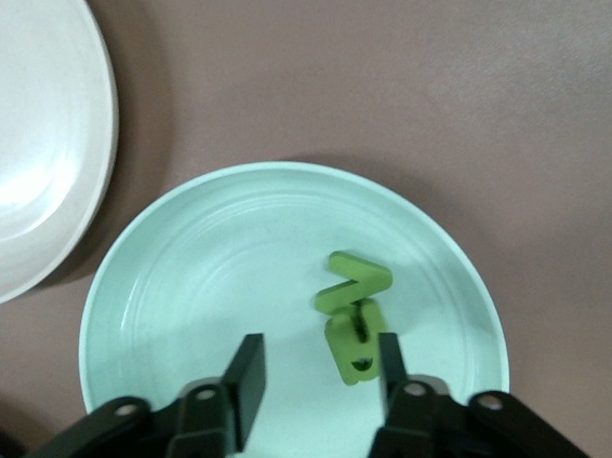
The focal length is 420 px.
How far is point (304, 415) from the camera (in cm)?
22.1
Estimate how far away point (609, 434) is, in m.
0.21
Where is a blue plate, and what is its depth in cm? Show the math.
Location: (220, 263)
Opposite edges: (85, 310), (494, 310)
Span in the image = 494 - 85 = 409 px
True span: about 19.5 cm
Distance = focal length * true span / span in the image = 420 * 19.5 / 409 = 20.0 cm
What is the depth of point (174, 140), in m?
0.21
